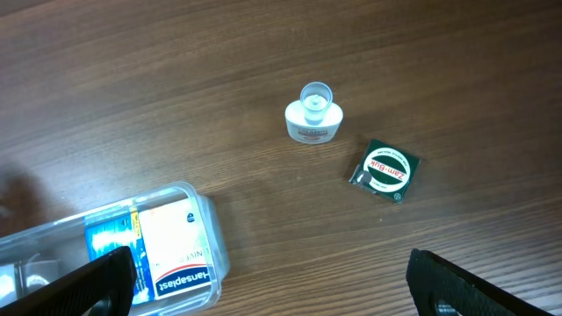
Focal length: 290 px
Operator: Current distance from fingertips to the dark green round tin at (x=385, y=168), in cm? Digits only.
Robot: 29.6
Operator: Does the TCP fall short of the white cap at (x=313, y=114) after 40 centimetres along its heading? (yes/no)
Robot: No
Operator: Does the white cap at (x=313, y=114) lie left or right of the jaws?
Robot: right
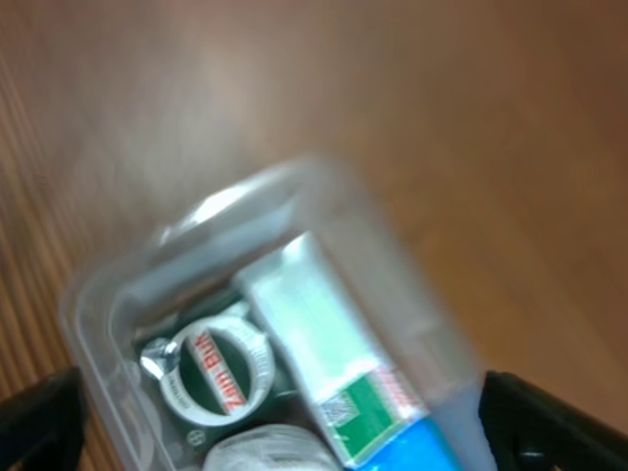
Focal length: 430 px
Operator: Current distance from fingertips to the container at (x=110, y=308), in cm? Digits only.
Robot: 19.5
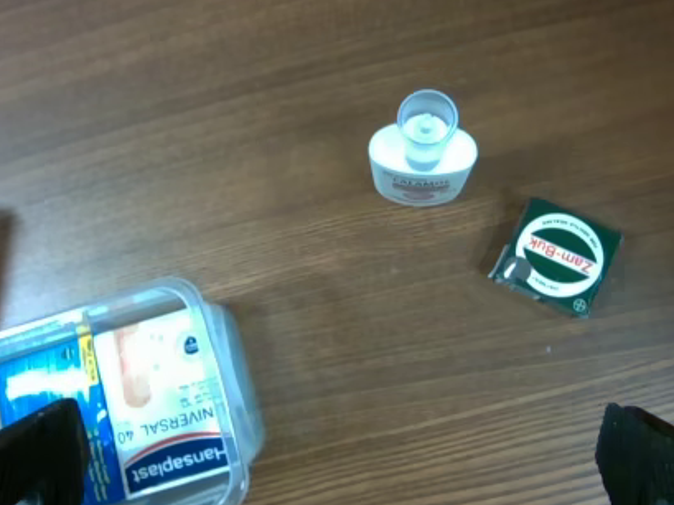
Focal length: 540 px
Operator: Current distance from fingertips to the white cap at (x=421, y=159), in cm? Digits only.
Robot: 21.5
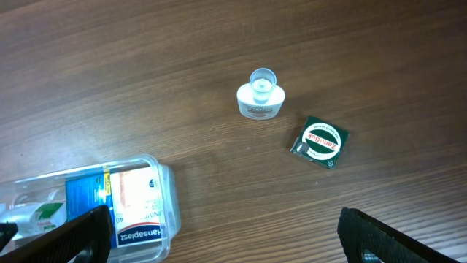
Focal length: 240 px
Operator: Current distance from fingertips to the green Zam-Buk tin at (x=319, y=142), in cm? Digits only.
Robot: 29.4
